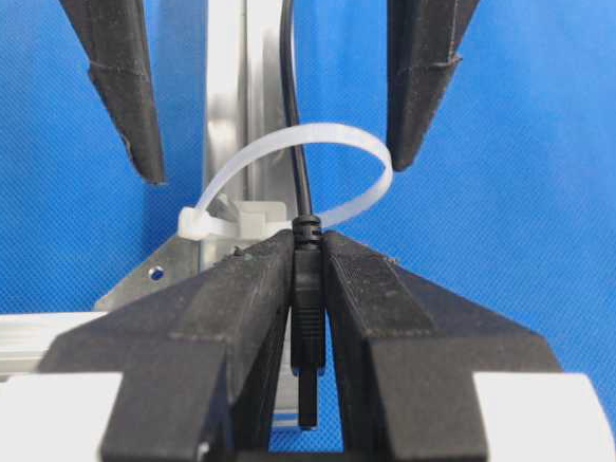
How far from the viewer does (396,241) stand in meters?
0.22

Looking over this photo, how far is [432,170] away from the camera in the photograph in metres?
0.24

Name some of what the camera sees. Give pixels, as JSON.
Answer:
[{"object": "wire", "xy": [300, 178]}]

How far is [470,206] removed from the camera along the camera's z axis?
23.2cm

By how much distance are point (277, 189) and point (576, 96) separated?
0.435 feet

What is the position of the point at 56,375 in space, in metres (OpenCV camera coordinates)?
(-0.025, 0.015, 0.068)

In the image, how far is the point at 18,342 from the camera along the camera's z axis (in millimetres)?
172

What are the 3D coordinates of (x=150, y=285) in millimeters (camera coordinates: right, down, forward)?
(-44, 15, 188)

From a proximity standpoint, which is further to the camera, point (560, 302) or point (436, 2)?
point (560, 302)

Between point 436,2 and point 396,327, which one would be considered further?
point 436,2

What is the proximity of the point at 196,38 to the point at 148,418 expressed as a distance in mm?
216

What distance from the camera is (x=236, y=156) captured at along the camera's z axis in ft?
0.48

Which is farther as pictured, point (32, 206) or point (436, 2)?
point (32, 206)

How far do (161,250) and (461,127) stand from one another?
12.1 centimetres

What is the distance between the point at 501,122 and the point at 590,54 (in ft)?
0.17

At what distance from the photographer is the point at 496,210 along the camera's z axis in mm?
232

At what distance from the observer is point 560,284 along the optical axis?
0.727ft

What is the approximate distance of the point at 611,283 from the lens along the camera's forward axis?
223mm
